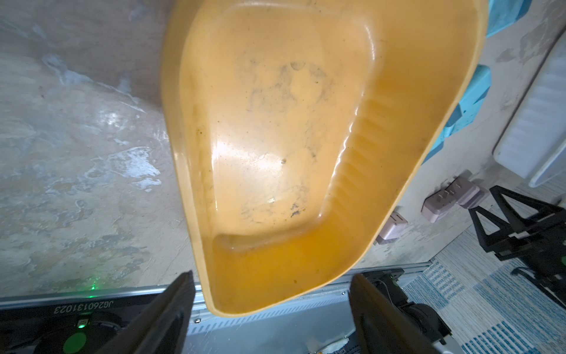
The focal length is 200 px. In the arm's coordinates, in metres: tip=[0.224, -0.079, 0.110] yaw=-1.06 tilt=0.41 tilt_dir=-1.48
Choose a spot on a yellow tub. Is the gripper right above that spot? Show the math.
Yellow tub: at (311, 93)
Spot straight below the gripper: (234, 170)
Gap right in the picture ≈ 0.066 m
Gap up in the picture ≈ 0.052 m
Picture right, in the arm's axes = (cos(yaw), sin(yaw)) = (cos(-1.06), sin(-1.06)) = (0.489, -0.872)
Picture up, in the arm's axes = (-sin(yaw), cos(yaw)) = (0.872, 0.489)
Move = gap right × picture right + gap up × picture up = 0.066 × (0.489, -0.872) + 0.052 × (0.872, 0.489) = (0.078, -0.032) m
Target = tip + move = (0.224, -0.079) + (0.078, -0.032) = (0.302, -0.111) m
Distance to move = √(0.078² + (-0.032)²) = 0.084 m
Lined up (within 0.02 m)? 0.084 ≥ 0.02, so no
